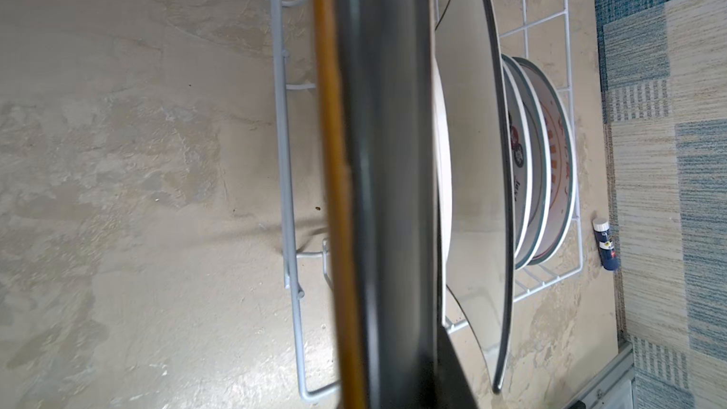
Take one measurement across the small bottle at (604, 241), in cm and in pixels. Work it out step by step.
Physical size ≈ 10.2 cm
Endpoints: (598, 218), (612, 270)
Apparent size = √((612 − 598)² + (270 − 218)²) = 54 px
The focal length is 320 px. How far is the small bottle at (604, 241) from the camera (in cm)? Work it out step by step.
Depth = focal length × physical size / apparent size = 320 × 10.2 / 54 = 60.4 cm
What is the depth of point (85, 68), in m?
0.23
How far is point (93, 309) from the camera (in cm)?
23.0
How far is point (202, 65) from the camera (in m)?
0.27
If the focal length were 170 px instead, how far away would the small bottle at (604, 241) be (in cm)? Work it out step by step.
Depth = focal length × physical size / apparent size = 170 × 10.2 / 54 = 32.1 cm
